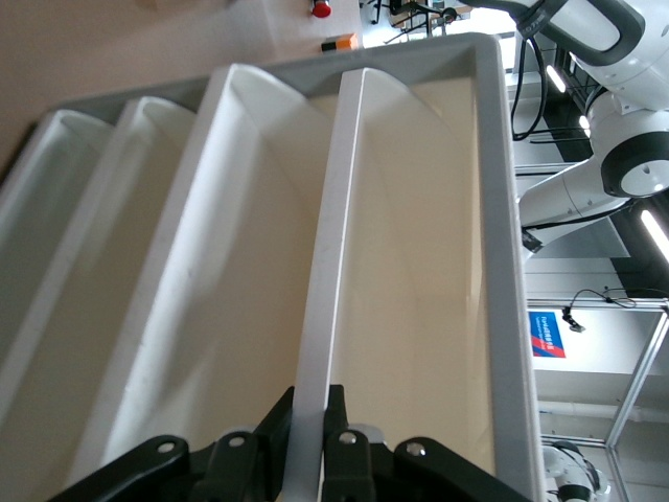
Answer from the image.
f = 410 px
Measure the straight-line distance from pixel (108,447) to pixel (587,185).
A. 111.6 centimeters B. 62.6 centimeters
B
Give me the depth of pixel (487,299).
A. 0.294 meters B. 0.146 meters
B
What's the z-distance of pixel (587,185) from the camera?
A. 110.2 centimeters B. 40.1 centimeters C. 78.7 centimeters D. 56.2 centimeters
D
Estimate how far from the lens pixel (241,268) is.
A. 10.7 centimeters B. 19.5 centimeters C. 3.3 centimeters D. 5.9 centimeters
B
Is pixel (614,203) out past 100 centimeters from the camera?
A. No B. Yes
A
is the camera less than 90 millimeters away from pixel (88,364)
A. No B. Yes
A
